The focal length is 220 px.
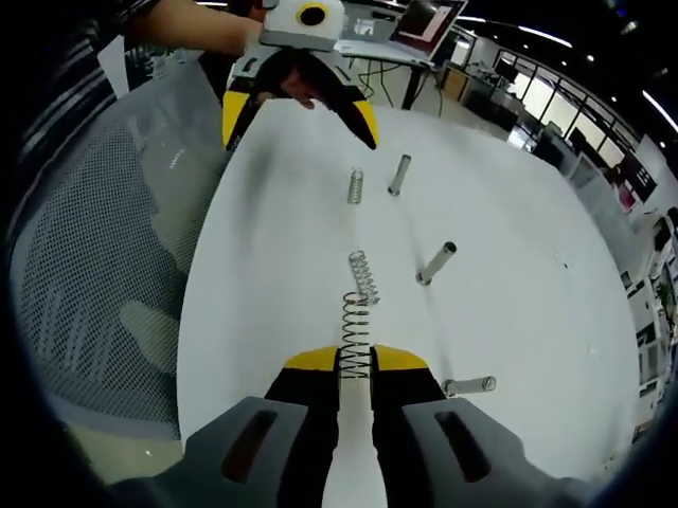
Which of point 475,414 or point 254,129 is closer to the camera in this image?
point 475,414

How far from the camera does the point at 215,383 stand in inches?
5.19

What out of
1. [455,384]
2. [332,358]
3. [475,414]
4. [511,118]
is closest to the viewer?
[475,414]

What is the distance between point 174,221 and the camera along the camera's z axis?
0.694ft

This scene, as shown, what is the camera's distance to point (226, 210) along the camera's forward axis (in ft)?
0.757

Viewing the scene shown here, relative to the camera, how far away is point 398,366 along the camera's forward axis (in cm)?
8.3

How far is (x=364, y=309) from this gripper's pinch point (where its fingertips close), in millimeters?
68

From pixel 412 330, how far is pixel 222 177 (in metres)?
0.297

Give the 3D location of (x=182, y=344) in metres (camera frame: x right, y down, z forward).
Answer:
(-0.144, 0.083, 0.142)

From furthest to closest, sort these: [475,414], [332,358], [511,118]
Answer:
[511,118], [332,358], [475,414]

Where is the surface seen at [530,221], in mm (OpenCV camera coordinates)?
(354, -54, 329)

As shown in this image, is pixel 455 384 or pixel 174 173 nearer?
pixel 455 384

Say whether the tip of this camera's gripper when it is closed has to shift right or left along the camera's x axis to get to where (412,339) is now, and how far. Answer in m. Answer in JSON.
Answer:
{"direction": "right", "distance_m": 0.053}

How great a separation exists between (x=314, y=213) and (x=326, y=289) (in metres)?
0.092

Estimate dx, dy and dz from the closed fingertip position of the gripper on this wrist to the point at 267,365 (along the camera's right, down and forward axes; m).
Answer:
(-0.068, 0.030, 0.025)

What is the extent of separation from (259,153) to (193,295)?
0.752ft

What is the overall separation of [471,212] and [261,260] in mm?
294

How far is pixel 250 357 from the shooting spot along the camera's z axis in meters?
0.152

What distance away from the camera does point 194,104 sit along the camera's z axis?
0.216 metres

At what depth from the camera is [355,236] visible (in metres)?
0.236

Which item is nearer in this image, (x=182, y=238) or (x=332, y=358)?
(x=332, y=358)

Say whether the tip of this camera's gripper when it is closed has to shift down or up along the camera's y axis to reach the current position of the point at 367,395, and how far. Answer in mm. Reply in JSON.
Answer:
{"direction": "down", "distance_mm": 53}

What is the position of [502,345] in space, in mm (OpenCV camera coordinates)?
(167, 105, 185)

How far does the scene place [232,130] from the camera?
122mm

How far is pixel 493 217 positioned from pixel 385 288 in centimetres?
23.7

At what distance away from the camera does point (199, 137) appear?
243 millimetres

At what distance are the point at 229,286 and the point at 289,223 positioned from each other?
0.301 ft
